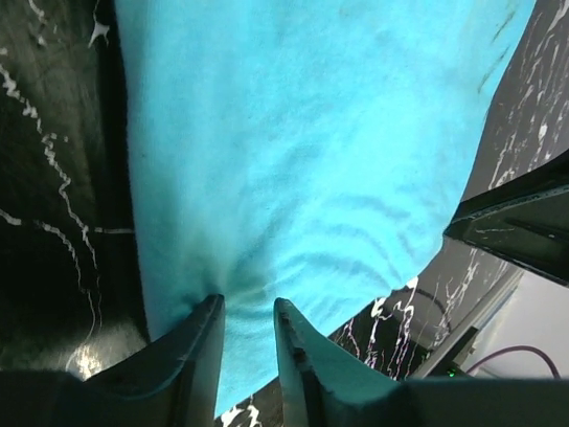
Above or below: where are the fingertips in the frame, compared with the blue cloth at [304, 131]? Below.
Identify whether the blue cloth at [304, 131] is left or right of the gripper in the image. Right.
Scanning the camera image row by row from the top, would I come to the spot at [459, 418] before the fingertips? No.
